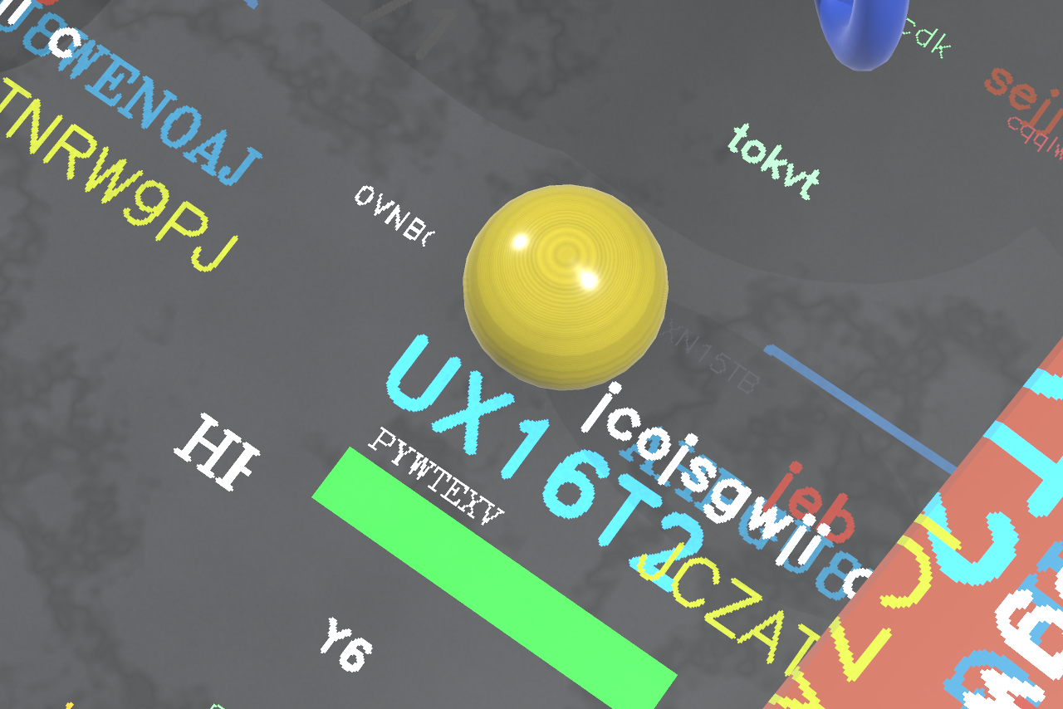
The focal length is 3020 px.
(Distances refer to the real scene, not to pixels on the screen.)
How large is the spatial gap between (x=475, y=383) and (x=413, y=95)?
63 mm

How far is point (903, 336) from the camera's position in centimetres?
60.2

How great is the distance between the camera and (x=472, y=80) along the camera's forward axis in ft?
2.028

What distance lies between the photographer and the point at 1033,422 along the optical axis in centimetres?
30.7

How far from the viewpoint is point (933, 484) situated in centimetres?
59.3

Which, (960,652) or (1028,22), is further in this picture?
(1028,22)

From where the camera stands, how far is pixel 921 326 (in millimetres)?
603

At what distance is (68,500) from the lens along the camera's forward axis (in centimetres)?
59.2

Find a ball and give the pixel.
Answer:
[565, 287]

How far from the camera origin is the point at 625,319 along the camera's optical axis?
0.569 m

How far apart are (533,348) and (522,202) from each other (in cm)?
2.9

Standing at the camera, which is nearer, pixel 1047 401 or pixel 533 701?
pixel 1047 401

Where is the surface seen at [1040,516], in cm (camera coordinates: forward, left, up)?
(30.4, -5.1, -1.6)

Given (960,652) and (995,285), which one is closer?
(960,652)

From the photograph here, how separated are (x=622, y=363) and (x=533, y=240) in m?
0.030

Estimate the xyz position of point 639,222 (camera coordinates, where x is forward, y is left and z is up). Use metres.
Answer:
(0.577, -0.021, 0.025)

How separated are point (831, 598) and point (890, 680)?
28.9 cm

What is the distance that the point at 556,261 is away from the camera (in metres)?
0.565
